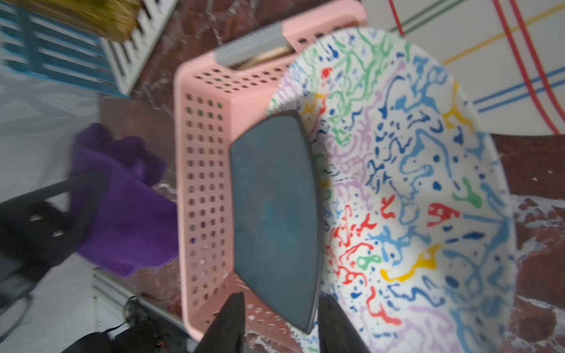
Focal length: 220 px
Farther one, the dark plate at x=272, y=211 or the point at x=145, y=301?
point at x=145, y=301
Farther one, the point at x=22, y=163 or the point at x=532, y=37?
point at x=22, y=163
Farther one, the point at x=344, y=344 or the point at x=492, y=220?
point at x=492, y=220
